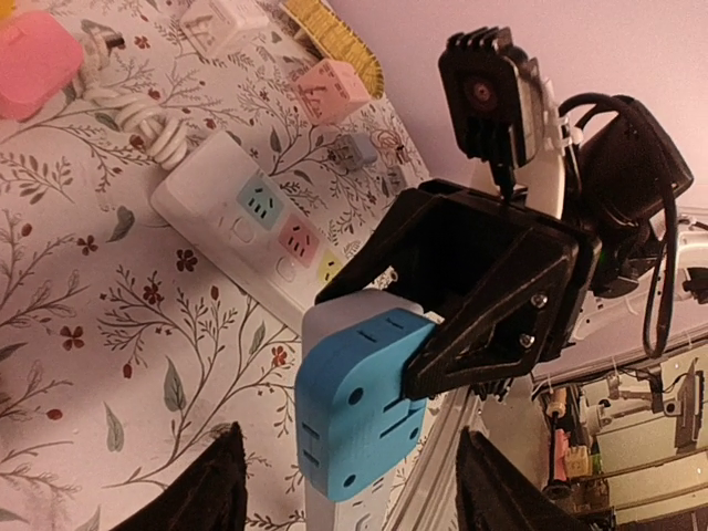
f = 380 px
wrist-cam fingertip alignment to the white power strip at (217, 198) ... 8.8 centimeters to the left, 2.3 centimeters up
remaining stroke from the jaw tips to the white power strip at (217, 198) ... 16.5 centimeters
Euclidean distance to the blue block at (357, 423) from fingertips ... 1.6 centimeters
